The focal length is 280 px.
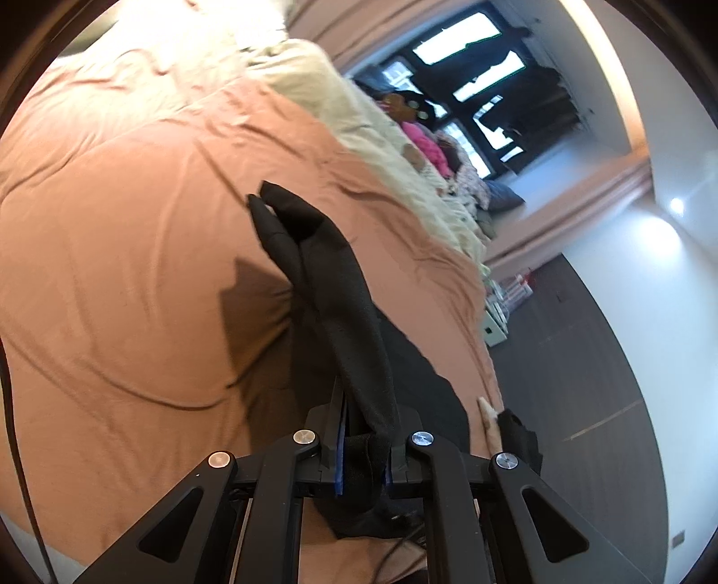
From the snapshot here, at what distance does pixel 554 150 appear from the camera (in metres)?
1.72

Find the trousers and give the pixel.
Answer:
[354,323]

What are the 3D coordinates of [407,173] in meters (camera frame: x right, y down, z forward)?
(0.192, -0.571, 1.028)

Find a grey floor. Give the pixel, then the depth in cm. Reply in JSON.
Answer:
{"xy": [583, 360], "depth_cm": 124.8}

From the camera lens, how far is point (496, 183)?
6.347ft

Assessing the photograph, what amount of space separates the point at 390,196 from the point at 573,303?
1.54 m

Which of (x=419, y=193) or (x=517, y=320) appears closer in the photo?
(x=419, y=193)

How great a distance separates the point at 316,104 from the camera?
0.75 meters

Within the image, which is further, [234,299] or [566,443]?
[566,443]

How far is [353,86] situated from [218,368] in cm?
164.6

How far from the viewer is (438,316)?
77.6 centimetres

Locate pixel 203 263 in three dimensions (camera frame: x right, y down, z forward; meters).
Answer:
(-0.188, -0.057, 0.286)

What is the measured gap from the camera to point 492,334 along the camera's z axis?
1.75 m

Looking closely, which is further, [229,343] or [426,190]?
[426,190]

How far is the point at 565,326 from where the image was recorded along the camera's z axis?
4.738 ft

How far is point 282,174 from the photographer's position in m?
0.53

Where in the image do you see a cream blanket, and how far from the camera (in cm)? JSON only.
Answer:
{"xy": [359, 117], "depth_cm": 88.4}

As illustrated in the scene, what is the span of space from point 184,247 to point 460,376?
67.6 cm

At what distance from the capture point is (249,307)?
0.30m

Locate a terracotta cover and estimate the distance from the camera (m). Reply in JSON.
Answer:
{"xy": [134, 268], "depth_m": 0.208}

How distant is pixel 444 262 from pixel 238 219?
2.407ft
